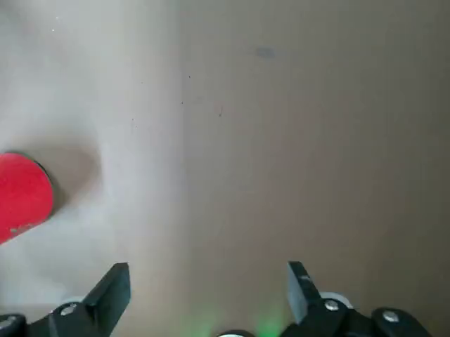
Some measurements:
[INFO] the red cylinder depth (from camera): 22.0 inches
